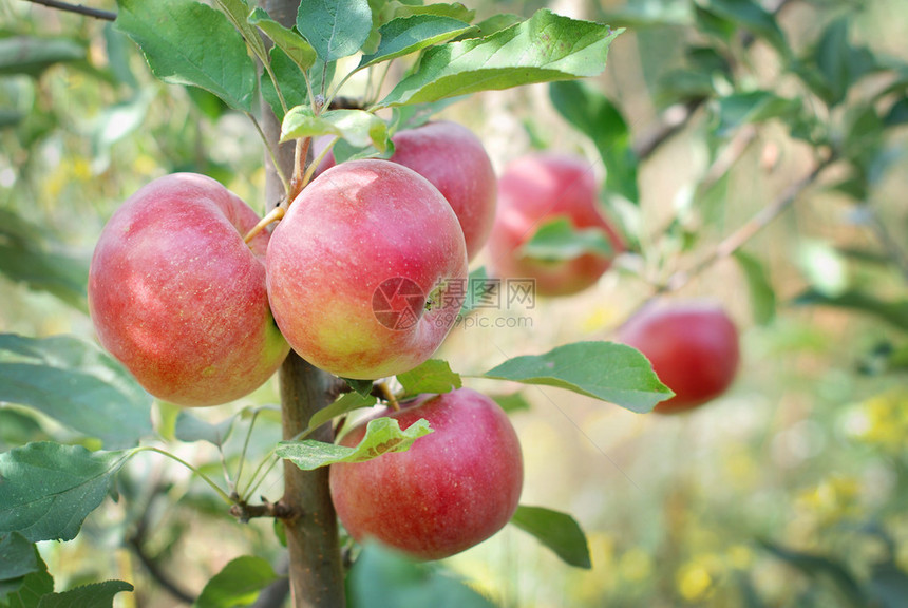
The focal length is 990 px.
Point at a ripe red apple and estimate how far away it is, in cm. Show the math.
Position in the image: (185, 291)
Opposite edges: (153, 182), (216, 403)
Size in pixels = √((216 - 153)² + (403 - 182)²) = 230 px
Physical size ≈ 7.7 cm
Distance = focal length · physical size / size in pixels = 990 · 7.7 / 230 = 33.1 cm
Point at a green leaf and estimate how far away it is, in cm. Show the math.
Position in the image: (508, 60)
Opposite edges: (381, 100), (620, 31)
Size in pixels = √((620 - 381)² + (100 - 31)²) = 249 px
Physical size ≈ 7.8 cm
Distance = focal length · physical size / size in pixels = 990 · 7.8 / 249 = 31.0 cm
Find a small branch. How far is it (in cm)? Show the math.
Position in the image: (261, 511)
Opposite edges: (230, 511), (292, 510)
Size in pixels = √((292 - 230)² + (511 - 510)²) = 62 px
Physical size ≈ 2.3 cm
Distance = focal length · physical size / size in pixels = 990 · 2.3 / 62 = 36.7 cm
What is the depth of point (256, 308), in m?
0.34
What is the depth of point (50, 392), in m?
0.43
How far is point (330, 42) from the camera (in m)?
0.33
